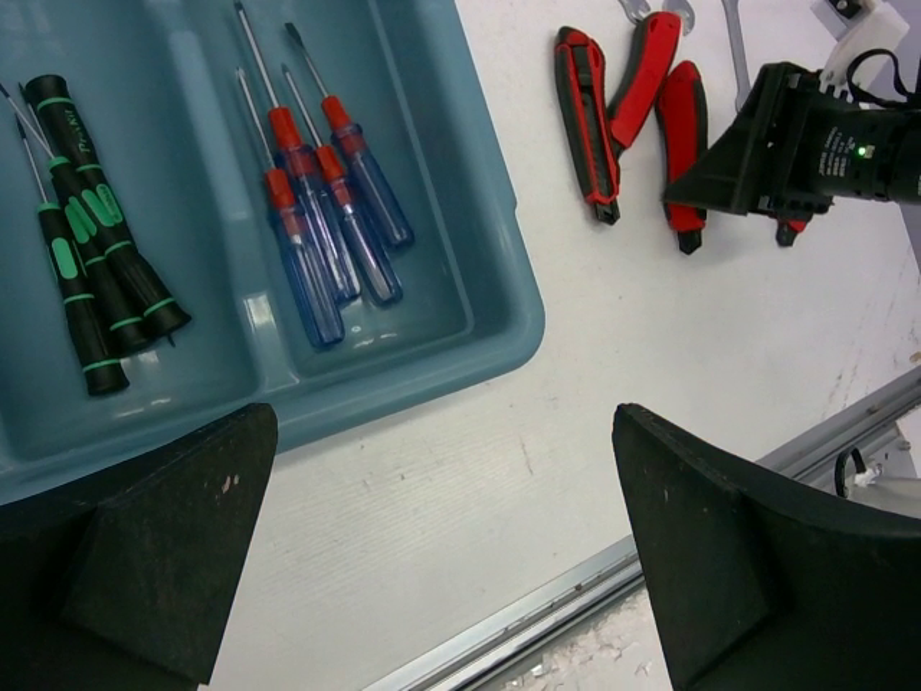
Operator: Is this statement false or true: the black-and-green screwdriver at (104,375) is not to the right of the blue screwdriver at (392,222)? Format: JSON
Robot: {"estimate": "true"}
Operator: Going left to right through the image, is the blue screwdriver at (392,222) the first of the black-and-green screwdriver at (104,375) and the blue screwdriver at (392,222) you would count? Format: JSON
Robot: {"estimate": "no"}
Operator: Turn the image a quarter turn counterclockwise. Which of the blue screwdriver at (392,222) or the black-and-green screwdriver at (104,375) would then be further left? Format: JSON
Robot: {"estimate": "the blue screwdriver"}
